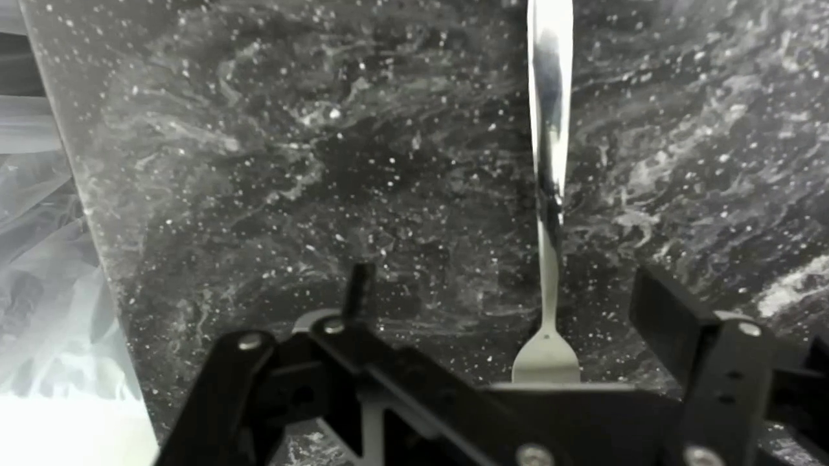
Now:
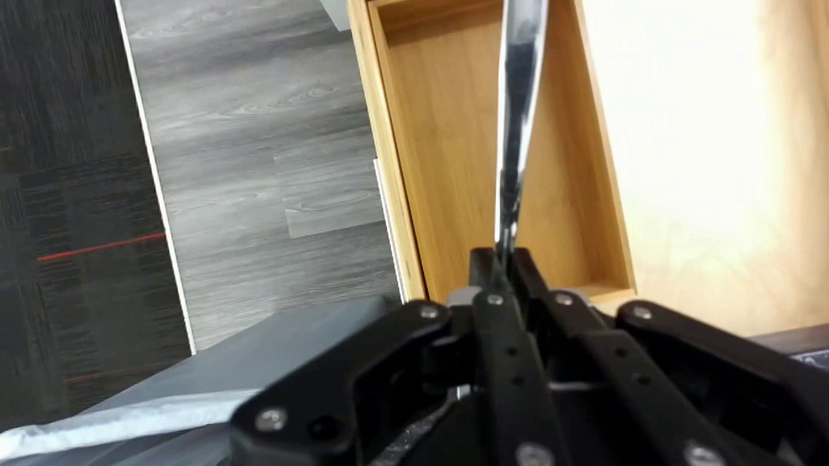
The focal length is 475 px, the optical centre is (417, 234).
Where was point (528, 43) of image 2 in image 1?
moved
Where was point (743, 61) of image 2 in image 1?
out of view
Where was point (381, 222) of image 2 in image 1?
out of view
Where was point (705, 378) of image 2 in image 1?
on the gripper
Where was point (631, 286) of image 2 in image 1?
out of view
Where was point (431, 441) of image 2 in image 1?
on the gripper
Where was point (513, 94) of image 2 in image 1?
moved
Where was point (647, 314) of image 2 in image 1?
on the gripper
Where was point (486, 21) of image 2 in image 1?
out of view
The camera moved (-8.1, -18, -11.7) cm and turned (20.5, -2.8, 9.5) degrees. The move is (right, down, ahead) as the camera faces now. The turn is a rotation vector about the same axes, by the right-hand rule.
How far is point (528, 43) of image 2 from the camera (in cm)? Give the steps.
Same point in image 1: it moved, so can't triangulate
Depth by eye ≈ 13.9 cm
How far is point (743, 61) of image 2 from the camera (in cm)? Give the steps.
Same point in image 1: out of view, so can't triangulate
Depth by eye ≈ 39.7 cm
